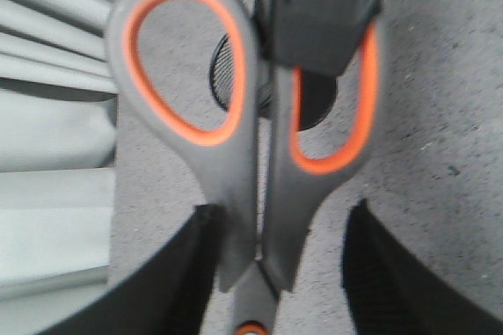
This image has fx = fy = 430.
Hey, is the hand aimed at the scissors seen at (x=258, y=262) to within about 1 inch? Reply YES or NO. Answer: YES
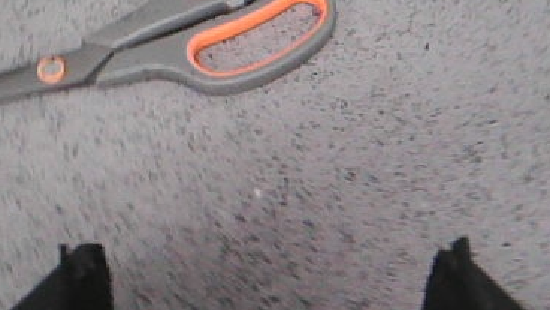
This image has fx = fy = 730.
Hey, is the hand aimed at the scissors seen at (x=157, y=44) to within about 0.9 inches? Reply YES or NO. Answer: NO
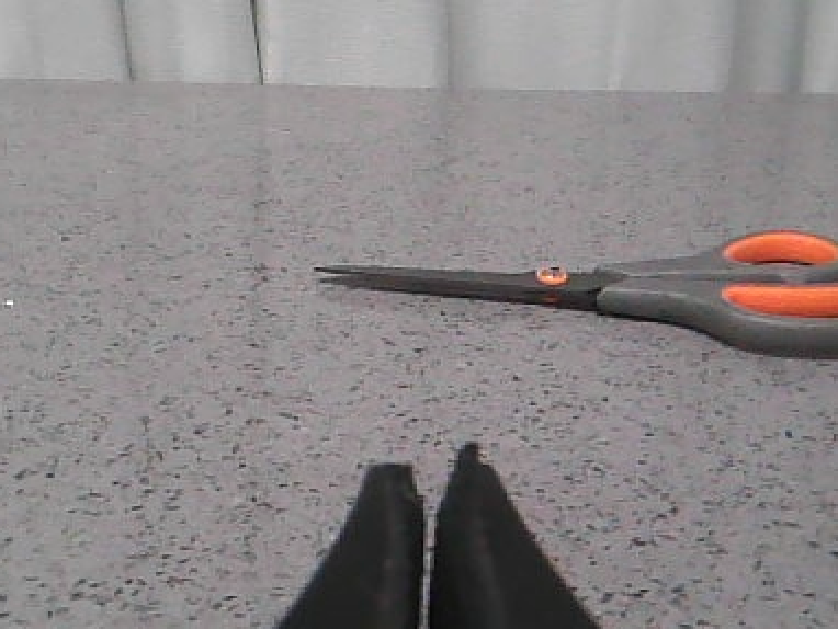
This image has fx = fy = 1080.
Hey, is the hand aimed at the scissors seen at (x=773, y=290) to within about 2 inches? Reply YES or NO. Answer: NO
